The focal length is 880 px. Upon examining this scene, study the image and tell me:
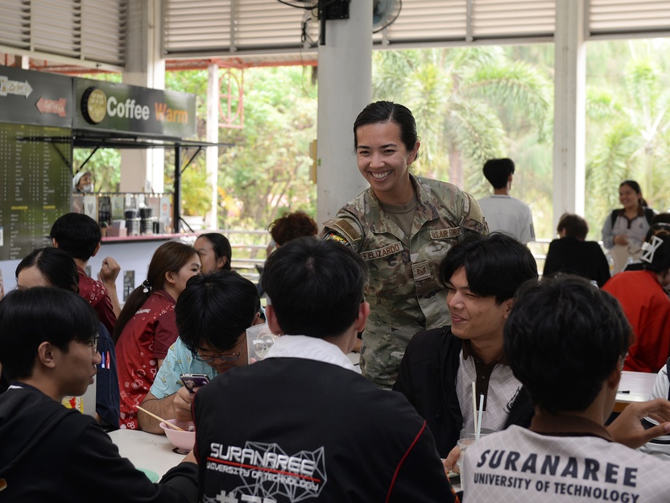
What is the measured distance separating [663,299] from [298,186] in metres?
19.7

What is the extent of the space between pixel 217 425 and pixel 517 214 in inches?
207

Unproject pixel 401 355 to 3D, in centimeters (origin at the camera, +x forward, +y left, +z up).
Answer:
(321, -24, -38)

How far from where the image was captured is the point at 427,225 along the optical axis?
10.5ft

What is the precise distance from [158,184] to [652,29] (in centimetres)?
644

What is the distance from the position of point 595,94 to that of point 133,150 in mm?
14468

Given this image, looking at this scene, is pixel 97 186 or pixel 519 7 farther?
pixel 97 186

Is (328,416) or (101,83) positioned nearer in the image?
(328,416)

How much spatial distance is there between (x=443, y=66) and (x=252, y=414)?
860 inches

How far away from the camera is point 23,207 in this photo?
8.04 metres

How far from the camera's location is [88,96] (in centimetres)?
856

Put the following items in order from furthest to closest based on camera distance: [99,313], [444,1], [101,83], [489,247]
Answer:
[444,1] > [101,83] > [99,313] > [489,247]

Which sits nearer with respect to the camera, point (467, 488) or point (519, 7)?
point (467, 488)

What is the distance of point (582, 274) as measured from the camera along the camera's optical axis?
676 cm

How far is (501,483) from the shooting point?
59.9 inches

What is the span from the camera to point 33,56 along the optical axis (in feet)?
33.9

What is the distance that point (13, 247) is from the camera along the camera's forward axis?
7.91m

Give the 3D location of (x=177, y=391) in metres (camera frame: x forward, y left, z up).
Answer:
(2.83, 0.50, -0.45)

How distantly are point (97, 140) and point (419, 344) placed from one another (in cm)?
786

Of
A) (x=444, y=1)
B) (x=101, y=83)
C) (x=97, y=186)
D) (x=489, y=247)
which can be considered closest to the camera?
(x=489, y=247)

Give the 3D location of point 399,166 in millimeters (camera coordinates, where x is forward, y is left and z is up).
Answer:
(3083, -227, 297)

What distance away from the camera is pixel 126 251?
9.10 metres

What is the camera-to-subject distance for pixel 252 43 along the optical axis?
11313 millimetres
